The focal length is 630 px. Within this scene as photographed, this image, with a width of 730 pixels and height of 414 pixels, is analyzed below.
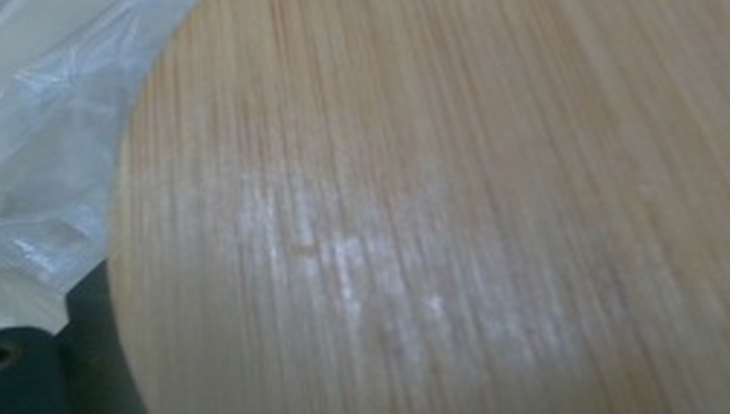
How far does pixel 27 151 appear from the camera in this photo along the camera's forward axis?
21.7 centimetres

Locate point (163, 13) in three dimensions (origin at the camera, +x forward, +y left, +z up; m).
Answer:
(0.233, 0.071, 0.070)

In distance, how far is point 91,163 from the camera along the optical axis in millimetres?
226

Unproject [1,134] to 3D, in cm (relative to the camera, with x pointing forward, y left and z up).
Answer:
(21.3, 11.2, 2.3)

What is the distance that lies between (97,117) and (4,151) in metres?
0.03

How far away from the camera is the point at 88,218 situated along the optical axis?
228mm

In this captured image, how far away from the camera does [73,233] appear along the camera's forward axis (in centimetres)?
22.7

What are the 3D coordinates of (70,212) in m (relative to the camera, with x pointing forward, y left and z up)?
(0.226, 0.096, -0.001)

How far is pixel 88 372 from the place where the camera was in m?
0.08

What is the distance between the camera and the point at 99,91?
0.22 m

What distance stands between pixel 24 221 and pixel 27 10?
2.69 inches

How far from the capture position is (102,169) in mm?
227

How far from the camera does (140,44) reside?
22.8 cm

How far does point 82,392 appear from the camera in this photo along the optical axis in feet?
0.25
